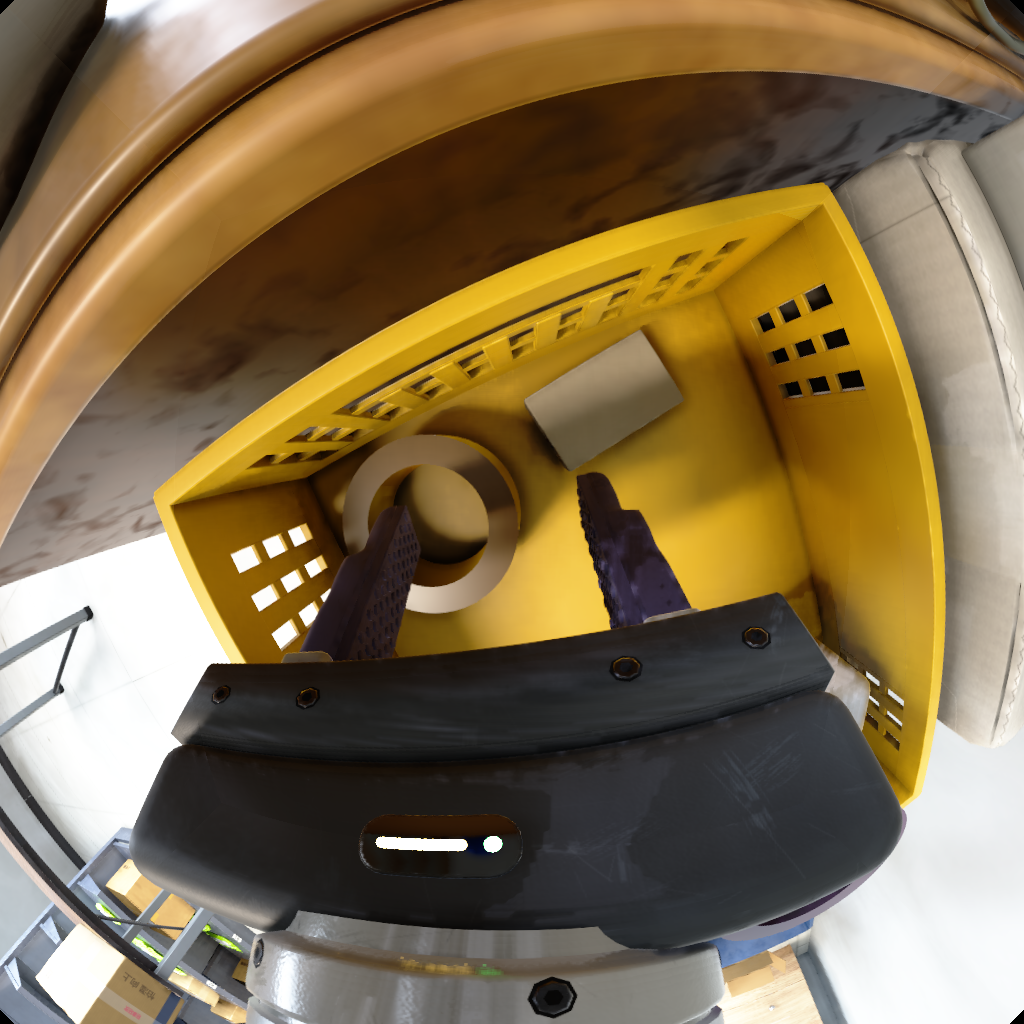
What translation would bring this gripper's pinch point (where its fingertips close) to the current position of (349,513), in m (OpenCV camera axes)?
(-0.063, 0.000, 0.023)

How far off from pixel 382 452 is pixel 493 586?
7.2 cm

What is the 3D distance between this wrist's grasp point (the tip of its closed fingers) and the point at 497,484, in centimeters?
2.2

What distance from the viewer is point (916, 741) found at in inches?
4.80

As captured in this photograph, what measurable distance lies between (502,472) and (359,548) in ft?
0.229

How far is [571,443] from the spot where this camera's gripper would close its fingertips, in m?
0.048

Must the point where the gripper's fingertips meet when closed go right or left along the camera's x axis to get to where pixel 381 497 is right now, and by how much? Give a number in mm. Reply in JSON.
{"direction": "left", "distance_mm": 52}

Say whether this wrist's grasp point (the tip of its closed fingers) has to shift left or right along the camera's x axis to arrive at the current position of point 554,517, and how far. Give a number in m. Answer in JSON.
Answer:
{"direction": "right", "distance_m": 0.027}

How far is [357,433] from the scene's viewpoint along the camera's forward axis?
0.185 m

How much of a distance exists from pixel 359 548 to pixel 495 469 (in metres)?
0.068

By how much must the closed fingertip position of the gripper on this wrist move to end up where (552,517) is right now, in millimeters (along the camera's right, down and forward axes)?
(26, 2, 55)

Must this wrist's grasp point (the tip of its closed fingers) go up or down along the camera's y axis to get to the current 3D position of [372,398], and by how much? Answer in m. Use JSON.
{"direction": "up", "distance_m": 0.040}

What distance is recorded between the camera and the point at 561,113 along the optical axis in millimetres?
64

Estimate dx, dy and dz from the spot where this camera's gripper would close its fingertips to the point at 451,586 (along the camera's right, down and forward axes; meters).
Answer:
(-0.019, 0.031, 0.026)

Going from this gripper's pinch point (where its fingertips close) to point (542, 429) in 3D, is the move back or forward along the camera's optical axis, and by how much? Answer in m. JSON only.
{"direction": "forward", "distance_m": 0.023}

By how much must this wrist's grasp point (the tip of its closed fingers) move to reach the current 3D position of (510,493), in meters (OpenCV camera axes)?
(0.006, -0.008, 0.019)

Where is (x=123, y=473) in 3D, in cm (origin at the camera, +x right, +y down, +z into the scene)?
(-15.6, -1.5, 12.3)

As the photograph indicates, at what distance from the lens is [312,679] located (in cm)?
6.4

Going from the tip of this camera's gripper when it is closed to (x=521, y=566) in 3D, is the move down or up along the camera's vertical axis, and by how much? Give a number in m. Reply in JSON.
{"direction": "down", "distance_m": 0.026}

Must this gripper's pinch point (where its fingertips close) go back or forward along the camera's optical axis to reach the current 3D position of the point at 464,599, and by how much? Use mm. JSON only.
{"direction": "forward", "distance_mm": 27}
